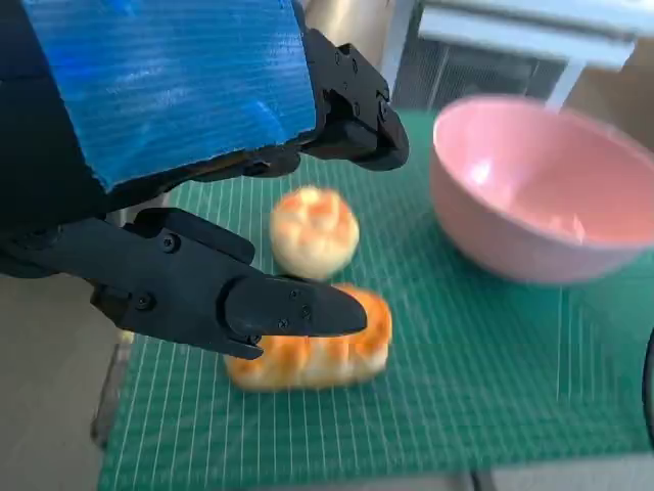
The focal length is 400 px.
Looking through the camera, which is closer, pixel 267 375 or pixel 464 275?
pixel 267 375

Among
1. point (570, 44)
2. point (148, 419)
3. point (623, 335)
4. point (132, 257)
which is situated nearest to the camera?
point (132, 257)

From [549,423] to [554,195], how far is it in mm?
218

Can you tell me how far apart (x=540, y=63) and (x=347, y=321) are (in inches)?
44.07

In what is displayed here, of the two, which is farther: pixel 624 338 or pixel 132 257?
pixel 624 338

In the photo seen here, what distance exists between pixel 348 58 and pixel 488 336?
0.268 meters

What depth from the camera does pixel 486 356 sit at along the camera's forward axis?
30.2cm

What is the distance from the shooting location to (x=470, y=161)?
392mm

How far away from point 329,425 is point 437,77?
1020mm

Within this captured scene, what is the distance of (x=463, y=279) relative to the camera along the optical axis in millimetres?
353

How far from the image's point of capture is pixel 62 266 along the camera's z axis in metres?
0.069

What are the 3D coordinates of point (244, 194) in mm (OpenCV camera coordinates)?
(-79, -52, 391)

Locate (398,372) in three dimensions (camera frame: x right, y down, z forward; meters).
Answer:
(0.051, 0.088, 0.284)

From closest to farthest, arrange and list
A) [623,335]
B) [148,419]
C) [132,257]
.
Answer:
[132,257], [148,419], [623,335]

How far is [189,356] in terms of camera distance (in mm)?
272

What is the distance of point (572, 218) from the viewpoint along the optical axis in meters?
0.371

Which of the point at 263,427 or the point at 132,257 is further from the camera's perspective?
the point at 263,427

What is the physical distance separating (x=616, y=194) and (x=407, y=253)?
7.28 inches

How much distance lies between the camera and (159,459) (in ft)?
0.749

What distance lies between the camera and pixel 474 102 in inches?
14.36

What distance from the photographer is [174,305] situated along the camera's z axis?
0.085 meters

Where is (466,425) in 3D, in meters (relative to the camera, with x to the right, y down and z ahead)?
(0.093, 0.117, 0.264)

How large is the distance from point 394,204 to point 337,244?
0.123m
